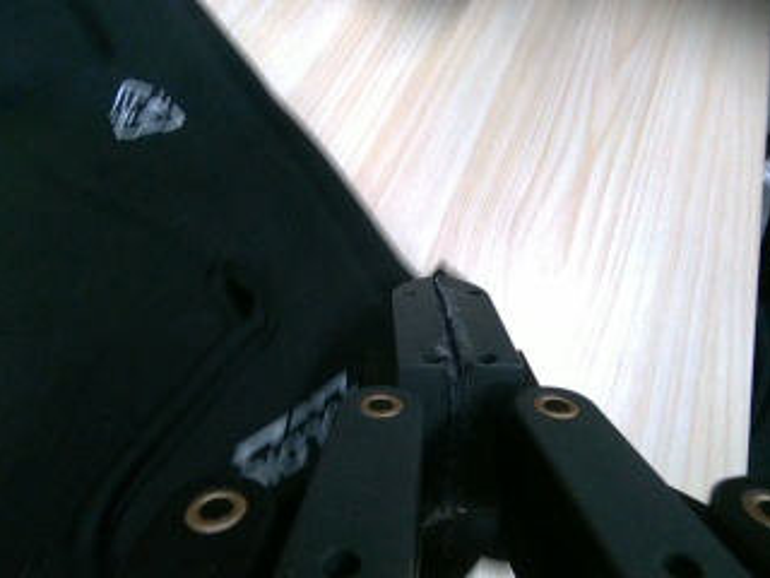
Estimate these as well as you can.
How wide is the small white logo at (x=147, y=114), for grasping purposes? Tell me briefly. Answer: Something like 1.7 centimeters.
